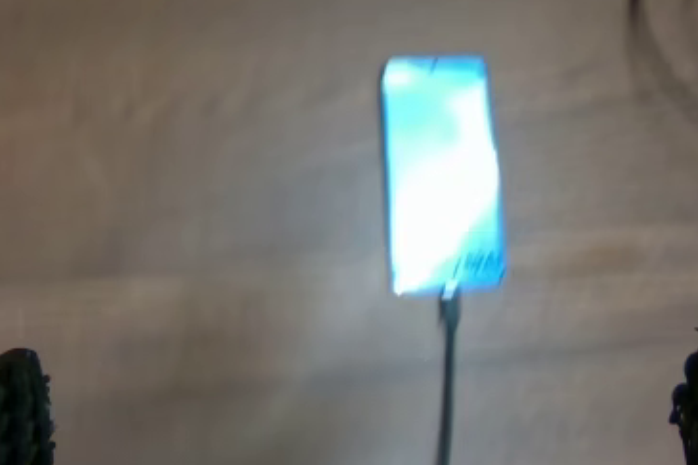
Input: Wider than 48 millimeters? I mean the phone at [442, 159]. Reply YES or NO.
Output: YES.
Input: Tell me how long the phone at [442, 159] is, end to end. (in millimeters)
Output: Approx. 163 millimeters.
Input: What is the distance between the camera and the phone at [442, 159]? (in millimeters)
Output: Approx. 429 millimeters.
